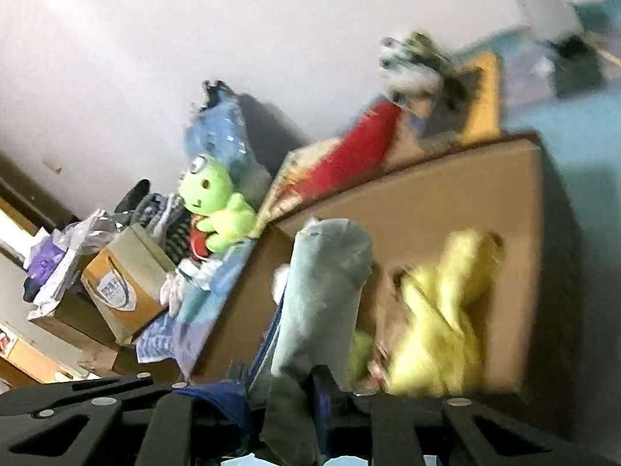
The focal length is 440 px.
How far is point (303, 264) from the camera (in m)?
0.133
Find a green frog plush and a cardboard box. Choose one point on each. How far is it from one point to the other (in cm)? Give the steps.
Green frog plush: pixel (207, 190), depth ≈ 79.7 cm
Cardboard box: pixel (123, 279), depth ≈ 90.8 cm
Difference across the image ≈ 26.9 cm
Depth difference = 90.8 - 79.7 = 11.1 cm
Total distance = sqrt(difference across the image^2 + depth difference^2) = sqrt(26.9^2 + 11.1^2) = 29.1 cm
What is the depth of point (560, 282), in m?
0.231
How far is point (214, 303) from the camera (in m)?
0.769
